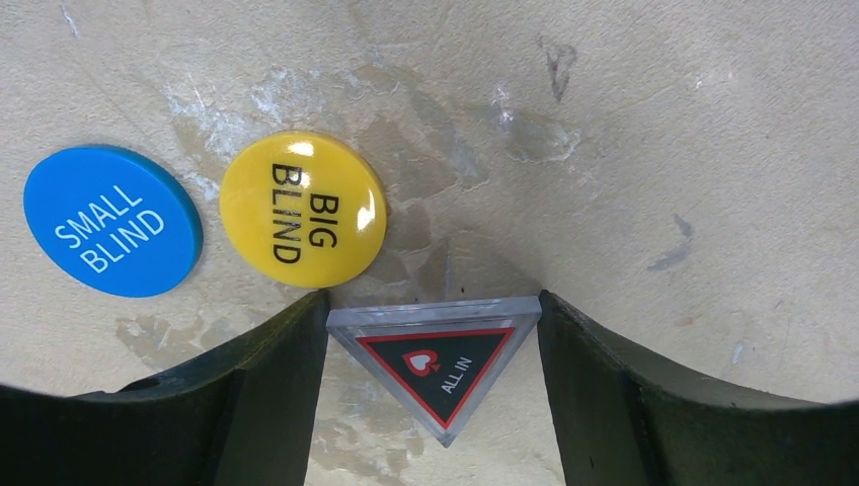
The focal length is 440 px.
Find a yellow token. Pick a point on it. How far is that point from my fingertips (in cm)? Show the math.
Where the fingertips would meet: at (432, 327), depth ~ 14.8 cm
Yellow token: at (302, 197), depth ~ 12.9 cm
Ahead = object depth - fingertip depth = 12.9 - 14.8 = -1.9 cm
Right of the fingertips ~ -3.8 cm
Down from the fingertips ~ -4.1 cm
Straight-line distance = sqrt(ahead**2 + right**2 + down**2) = sqrt((-1.9)**2 + (-3.8)**2 + (-4.1)**2) = 5.9 cm
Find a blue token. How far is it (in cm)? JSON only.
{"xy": [108, 208], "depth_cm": 13.0}
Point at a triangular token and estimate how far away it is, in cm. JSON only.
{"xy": [437, 348], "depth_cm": 15.1}
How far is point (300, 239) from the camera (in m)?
0.135
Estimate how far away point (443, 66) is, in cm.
11.8
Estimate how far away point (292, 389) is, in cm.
10.6
